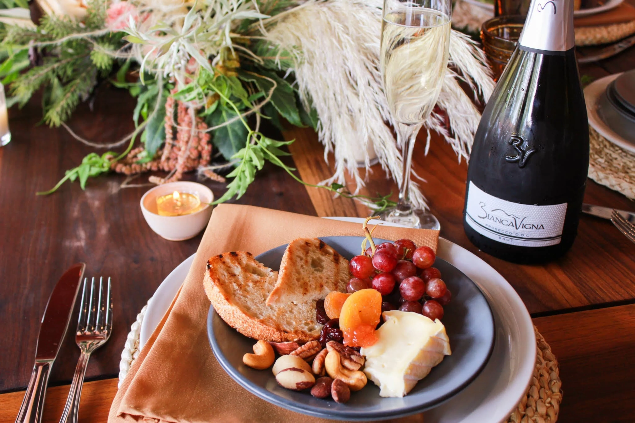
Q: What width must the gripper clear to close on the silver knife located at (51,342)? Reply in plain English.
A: The silver knife located at (51,342) measures 1.9 cm across.
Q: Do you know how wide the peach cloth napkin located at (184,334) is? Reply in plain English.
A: The width across the peach cloth napkin located at (184,334) works out to 20.0 cm.
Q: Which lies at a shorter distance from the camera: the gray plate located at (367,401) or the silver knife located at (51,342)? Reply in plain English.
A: Out of the gray plate located at (367,401) and the silver knife located at (51,342), closest to the camera is the gray plate.
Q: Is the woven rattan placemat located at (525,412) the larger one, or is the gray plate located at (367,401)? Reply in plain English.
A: The larger object between the woven rattan placemat located at (525,412) and the gray plate located at (367,401) turns out to be the woven rattan placemat.
